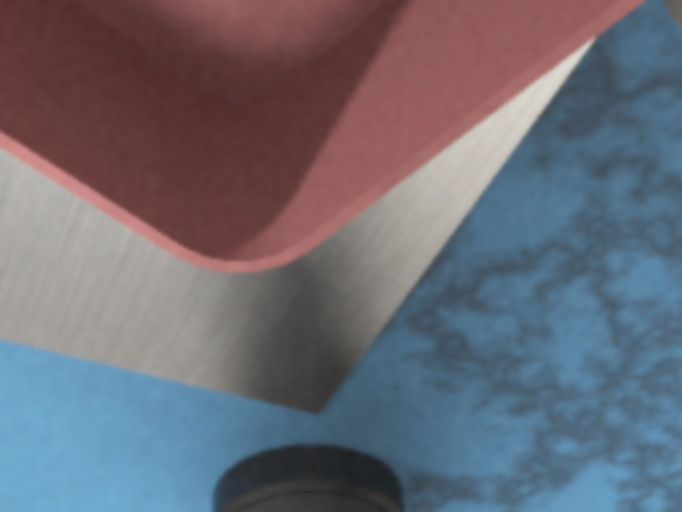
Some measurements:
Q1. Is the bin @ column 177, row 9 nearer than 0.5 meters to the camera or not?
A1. yep

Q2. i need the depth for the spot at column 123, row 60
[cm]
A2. Its depth is about 26.4 centimeters.

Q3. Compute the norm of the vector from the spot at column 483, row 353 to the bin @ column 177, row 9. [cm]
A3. Best guess: 19.4 centimeters.

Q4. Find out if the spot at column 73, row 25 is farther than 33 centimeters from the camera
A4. nope

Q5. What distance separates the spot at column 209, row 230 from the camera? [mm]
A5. About 247 millimeters.

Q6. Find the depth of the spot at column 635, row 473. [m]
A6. Approximately 0.459 meters.

